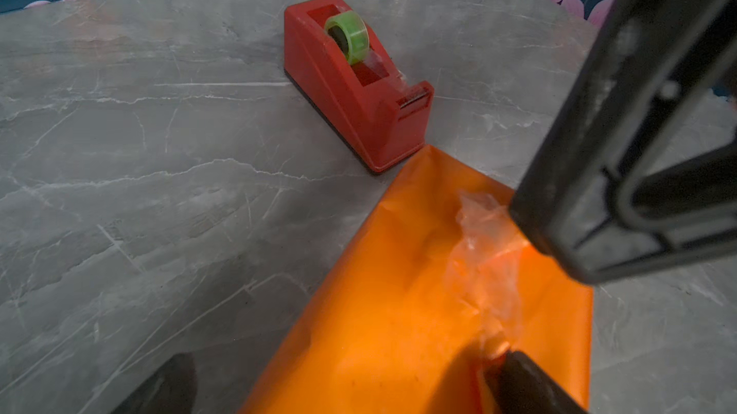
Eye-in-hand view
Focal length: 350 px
The red tape dispenser at (x=340, y=68) — left of the gripper or not?
1) Yes
2) No
1
how much further does the gripper need to advance to be level with the red tape dispenser at (x=340, y=68)
1) 10.5 centimeters
2) 22.2 centimeters
3) 5.0 centimeters
2
